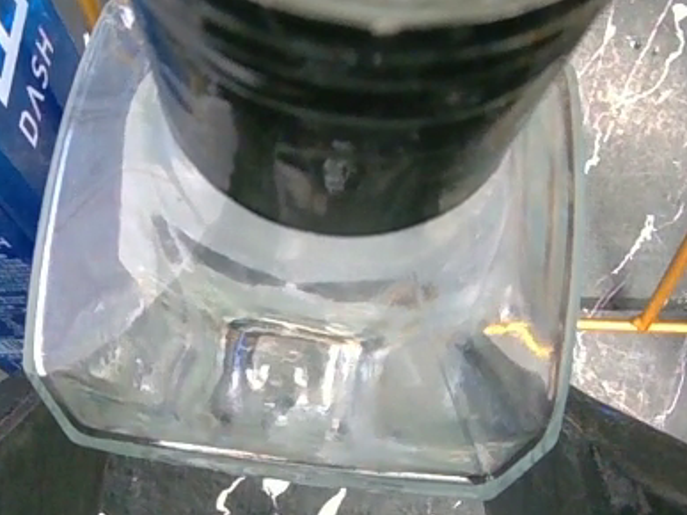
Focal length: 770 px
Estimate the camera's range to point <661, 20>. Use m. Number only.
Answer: 0.297
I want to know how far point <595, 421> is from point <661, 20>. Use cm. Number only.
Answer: 24.2
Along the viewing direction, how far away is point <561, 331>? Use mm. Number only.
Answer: 104
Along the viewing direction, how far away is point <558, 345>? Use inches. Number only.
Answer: 4.1
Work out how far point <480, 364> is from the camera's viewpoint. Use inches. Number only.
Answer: 4.1
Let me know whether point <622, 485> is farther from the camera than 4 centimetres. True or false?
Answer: True.
